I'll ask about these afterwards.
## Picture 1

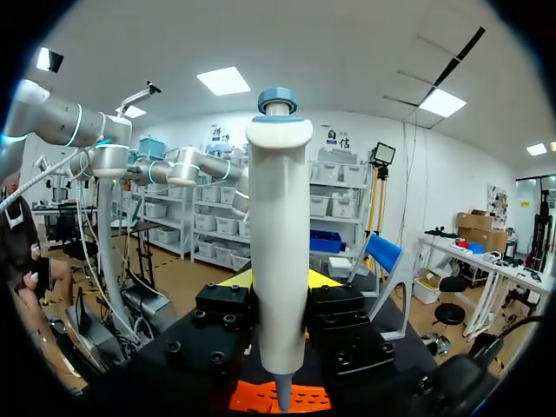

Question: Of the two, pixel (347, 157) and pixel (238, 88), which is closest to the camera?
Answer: pixel (238, 88)

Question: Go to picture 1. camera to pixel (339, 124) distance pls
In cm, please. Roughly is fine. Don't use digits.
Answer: two hundred sixty-one centimetres

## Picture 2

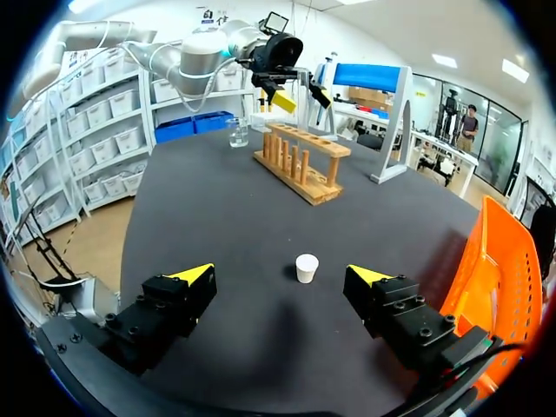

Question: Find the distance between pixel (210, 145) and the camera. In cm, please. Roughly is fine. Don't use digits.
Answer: fifty-six centimetres

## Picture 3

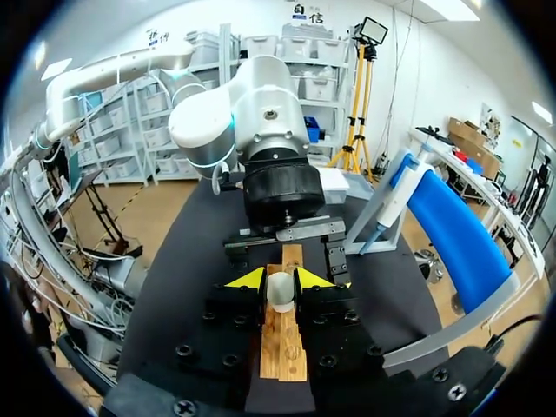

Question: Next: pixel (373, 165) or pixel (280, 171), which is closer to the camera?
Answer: pixel (280, 171)

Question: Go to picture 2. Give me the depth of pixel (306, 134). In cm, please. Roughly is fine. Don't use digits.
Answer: thirty-three centimetres

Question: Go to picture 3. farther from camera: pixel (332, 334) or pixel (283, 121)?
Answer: pixel (283, 121)

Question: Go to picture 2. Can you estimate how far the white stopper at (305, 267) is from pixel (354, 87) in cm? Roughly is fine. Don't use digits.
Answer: three hundred fifty-six centimetres

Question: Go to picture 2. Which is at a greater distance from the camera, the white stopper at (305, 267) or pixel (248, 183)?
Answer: pixel (248, 183)

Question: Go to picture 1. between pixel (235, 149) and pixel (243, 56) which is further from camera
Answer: pixel (235, 149)

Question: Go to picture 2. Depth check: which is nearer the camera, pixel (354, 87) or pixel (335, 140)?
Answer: pixel (335, 140)

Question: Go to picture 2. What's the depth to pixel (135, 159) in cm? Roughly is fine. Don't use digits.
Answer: one hundred fifty-nine centimetres

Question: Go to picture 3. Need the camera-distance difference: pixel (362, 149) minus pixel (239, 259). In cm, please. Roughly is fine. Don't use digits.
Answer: two hundred seven centimetres

